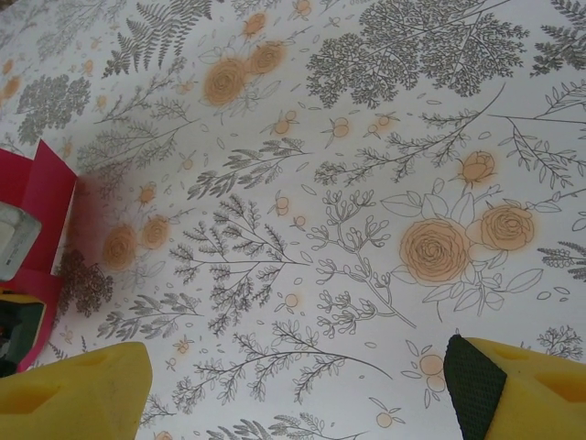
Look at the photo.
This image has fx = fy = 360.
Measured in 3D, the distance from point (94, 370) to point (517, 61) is 0.262 m.
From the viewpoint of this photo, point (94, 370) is 0.073 m away.
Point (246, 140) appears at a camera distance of 0.286 m.
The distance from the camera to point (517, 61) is 0.217 m.
